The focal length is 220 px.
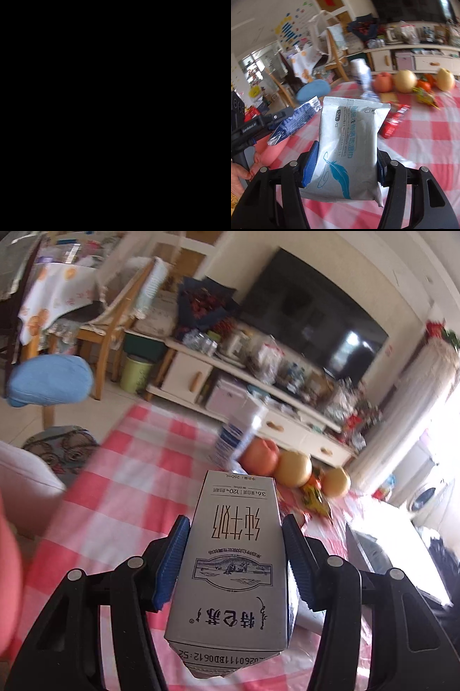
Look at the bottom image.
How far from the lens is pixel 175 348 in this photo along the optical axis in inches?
46.09

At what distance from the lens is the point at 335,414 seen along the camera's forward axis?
1.53 m

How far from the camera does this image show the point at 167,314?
3.791 feet

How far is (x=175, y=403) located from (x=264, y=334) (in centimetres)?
81.2

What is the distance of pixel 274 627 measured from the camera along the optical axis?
65mm

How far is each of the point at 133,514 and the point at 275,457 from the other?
0.27 metres

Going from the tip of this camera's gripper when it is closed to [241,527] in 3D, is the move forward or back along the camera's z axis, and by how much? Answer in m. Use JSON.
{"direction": "back", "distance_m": 0.024}

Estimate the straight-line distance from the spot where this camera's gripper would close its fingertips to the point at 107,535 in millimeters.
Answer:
154

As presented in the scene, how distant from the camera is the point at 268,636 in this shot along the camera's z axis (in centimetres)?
6.2

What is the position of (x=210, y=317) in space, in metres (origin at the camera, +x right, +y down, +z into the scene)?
(-0.132, -0.894, 1.140)

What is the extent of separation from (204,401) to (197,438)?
104.3cm

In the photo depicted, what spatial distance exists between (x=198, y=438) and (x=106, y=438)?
0.19 m

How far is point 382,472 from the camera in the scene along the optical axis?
1.66 metres

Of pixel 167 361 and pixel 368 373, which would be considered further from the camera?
pixel 368 373

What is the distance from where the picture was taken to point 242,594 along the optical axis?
7.6 cm

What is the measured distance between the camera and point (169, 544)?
0.09 m

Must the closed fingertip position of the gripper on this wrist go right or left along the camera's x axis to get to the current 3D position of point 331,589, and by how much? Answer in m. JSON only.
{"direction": "right", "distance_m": 0.030}

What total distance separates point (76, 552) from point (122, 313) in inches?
46.64

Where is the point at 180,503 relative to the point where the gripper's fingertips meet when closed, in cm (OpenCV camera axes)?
(-7.2, 1.9, 15.2)

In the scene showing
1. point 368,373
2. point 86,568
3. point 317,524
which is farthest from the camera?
point 368,373

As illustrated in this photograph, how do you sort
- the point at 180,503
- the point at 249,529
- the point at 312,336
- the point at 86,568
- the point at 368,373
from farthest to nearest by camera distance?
the point at 368,373, the point at 312,336, the point at 180,503, the point at 86,568, the point at 249,529

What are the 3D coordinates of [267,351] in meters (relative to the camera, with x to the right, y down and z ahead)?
(0.229, -0.693, 1.237)

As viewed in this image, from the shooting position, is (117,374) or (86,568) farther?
(117,374)

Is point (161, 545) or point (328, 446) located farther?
point (328, 446)

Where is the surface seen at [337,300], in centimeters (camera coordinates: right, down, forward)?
(81.0, -125.3, 118.2)

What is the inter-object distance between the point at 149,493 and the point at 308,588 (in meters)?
0.24

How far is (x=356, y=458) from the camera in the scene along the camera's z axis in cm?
176.0
